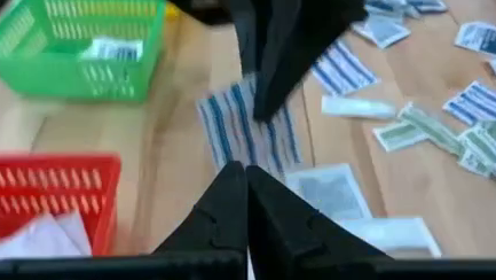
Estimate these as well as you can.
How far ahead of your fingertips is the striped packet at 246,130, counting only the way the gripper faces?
84mm
